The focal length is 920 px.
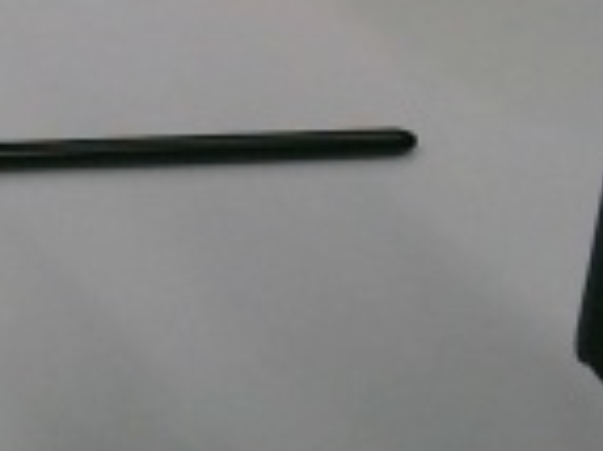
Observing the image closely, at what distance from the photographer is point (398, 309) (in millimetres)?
182

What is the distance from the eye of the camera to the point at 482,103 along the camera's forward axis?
0.21 metres

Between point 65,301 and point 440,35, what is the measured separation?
4.38 inches

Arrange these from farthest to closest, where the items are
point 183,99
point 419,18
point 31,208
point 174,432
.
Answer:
1. point 419,18
2. point 183,99
3. point 31,208
4. point 174,432

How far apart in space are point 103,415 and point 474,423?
6.5 cm

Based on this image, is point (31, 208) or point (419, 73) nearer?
point (31, 208)

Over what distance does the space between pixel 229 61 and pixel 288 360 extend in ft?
0.25

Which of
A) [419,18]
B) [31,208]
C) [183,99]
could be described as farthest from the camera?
[419,18]

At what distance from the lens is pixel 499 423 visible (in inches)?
6.72

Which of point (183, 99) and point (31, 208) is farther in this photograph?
point (183, 99)

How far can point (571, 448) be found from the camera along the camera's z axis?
17.0 centimetres

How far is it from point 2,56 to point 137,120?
3.9 centimetres

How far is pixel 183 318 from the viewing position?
0.575 feet

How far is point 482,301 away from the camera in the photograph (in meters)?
0.18

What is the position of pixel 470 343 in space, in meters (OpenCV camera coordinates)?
(0.030, 0.021, 0.179)

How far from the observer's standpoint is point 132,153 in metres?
0.19

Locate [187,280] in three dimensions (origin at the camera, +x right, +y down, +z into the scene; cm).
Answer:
(-2.3, 1.1, 18.0)

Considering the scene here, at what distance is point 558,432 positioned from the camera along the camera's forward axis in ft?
0.56

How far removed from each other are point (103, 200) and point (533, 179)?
0.296 ft

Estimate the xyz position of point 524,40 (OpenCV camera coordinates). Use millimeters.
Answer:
(52, -45, 227)

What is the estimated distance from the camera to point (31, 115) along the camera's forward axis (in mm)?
200

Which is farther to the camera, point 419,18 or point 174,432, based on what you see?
point 419,18
